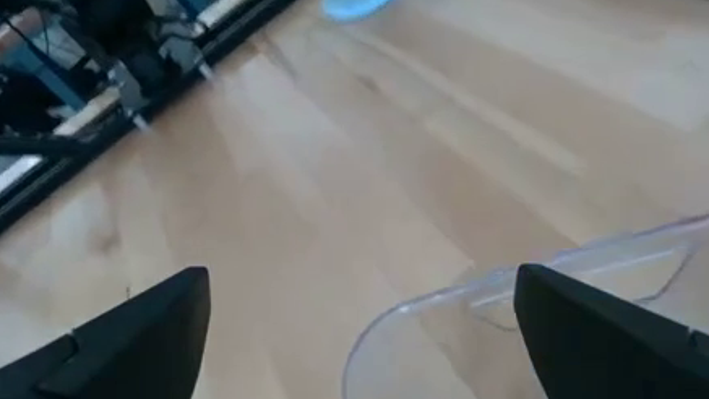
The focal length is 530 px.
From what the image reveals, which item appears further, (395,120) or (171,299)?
(395,120)

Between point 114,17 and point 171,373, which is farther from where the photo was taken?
point 114,17

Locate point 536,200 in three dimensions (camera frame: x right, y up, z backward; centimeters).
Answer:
(11.0, 0.0, -32.9)

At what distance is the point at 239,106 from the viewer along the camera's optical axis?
1.888 feet

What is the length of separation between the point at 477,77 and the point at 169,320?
0.383m

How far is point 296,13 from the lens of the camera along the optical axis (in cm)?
65.7

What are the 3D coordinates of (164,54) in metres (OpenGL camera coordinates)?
(-0.243, 0.186, -0.657)

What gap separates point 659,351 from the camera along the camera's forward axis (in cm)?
7.1

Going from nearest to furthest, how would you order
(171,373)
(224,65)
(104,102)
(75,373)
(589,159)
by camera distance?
(75,373) → (171,373) → (589,159) → (224,65) → (104,102)

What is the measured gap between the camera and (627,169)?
1.032 feet

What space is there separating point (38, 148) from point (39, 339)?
0.275m

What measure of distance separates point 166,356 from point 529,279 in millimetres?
68

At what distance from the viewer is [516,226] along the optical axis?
1.062 ft

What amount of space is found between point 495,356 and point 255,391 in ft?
0.501

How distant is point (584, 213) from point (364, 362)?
6.04 inches

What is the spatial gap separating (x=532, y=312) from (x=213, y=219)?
15.79 inches

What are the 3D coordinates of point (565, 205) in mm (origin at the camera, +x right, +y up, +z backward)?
(123, -3, -318)

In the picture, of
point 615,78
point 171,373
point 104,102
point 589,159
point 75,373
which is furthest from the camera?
point 104,102

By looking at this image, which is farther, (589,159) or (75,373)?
(589,159)

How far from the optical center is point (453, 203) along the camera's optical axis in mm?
356

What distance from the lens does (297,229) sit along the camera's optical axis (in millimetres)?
411

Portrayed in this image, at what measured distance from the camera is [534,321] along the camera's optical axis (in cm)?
10.2

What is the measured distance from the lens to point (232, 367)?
35.4 centimetres
